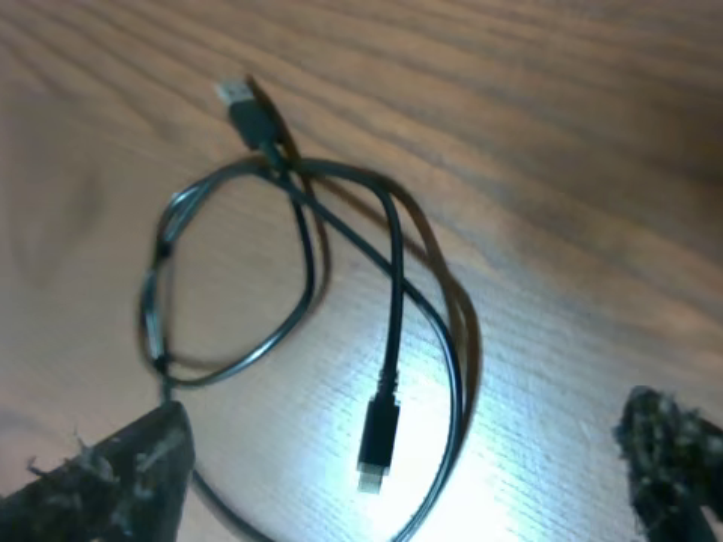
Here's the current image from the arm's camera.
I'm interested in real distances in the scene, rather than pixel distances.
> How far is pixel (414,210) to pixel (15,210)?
About 25.6 cm.
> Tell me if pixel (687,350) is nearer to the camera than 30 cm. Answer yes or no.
Yes.
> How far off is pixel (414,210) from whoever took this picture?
About 18.3 cm.
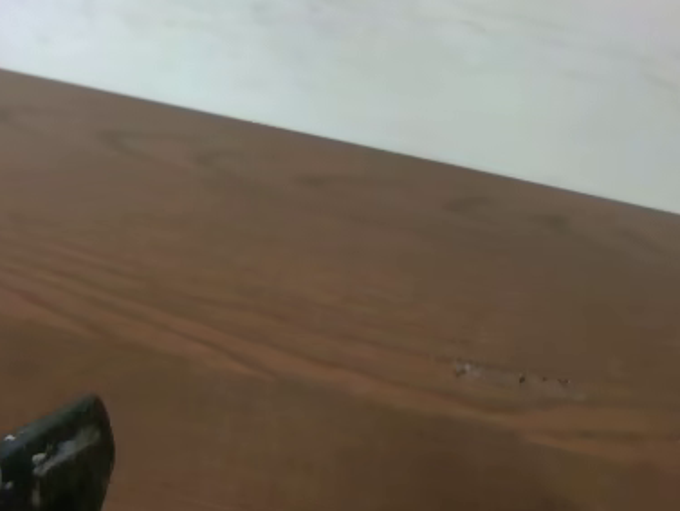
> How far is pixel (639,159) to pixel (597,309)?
About 21.9 cm.
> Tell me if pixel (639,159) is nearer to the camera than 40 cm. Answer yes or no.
No.
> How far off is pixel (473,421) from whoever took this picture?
About 31.9 cm.
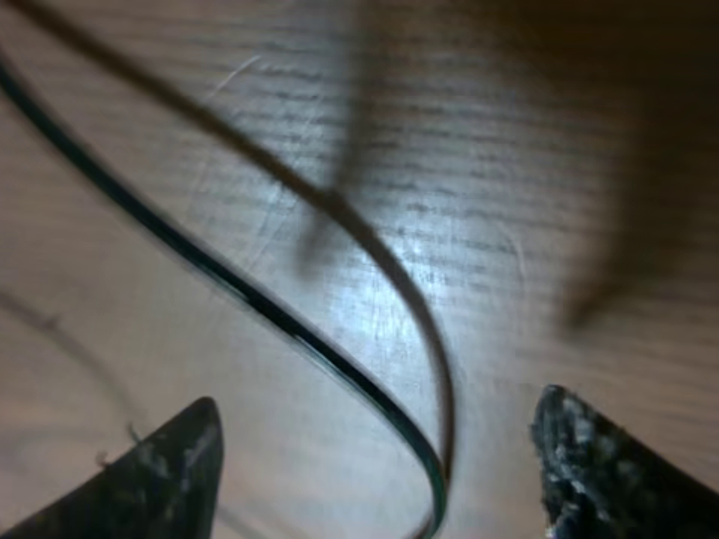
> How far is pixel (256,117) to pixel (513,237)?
About 5.3 cm.
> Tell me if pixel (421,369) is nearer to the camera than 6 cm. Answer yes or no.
No.
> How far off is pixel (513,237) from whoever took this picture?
About 9.2 cm.
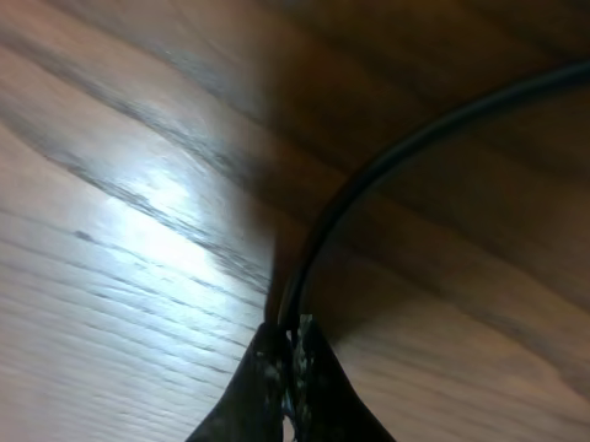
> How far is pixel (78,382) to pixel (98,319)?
About 2.5 cm.
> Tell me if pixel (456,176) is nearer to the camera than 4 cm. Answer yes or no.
No.
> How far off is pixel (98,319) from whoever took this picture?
About 9.6 cm.
